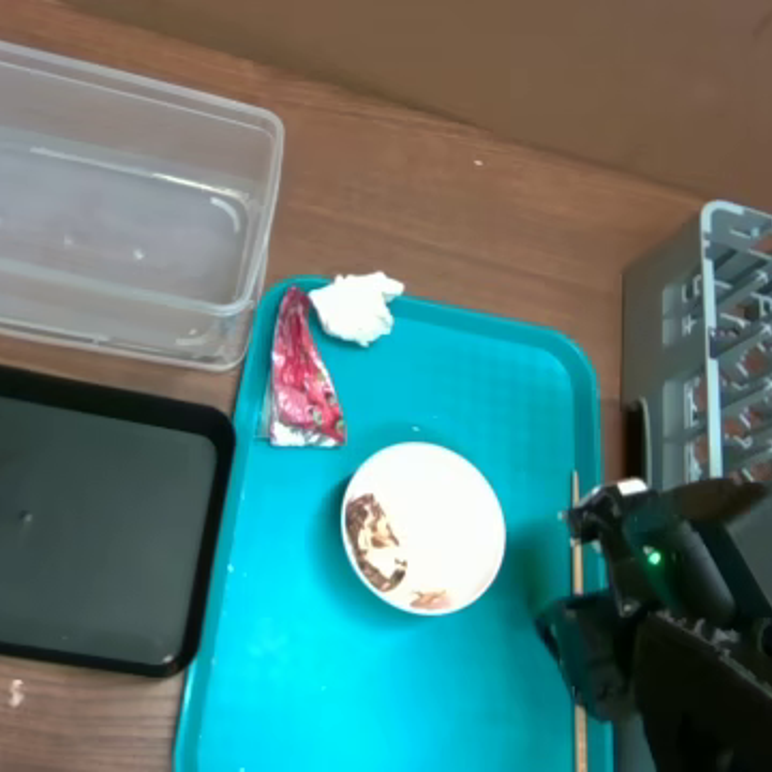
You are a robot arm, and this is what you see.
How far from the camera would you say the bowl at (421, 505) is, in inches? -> About 21 in from the camera.
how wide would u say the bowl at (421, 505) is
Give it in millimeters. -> I'd estimate 121 mm.
